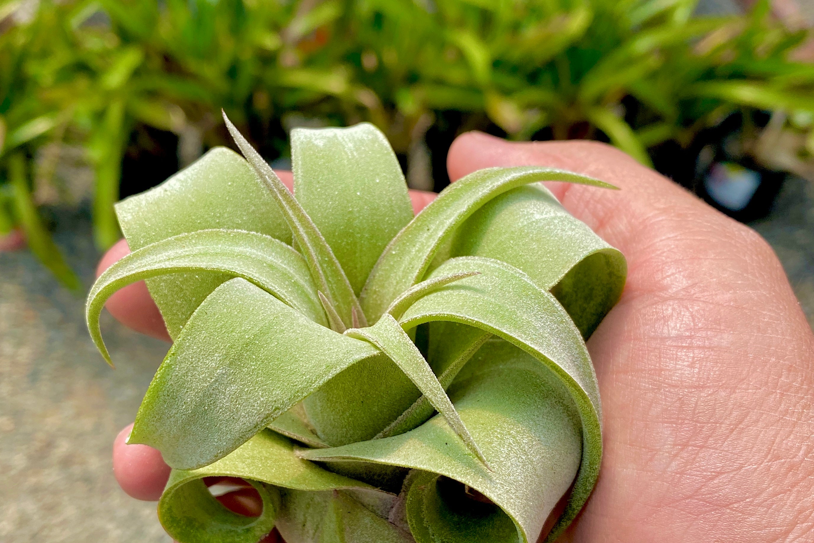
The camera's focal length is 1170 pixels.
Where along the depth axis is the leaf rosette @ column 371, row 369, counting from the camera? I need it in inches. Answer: 8.5 inches
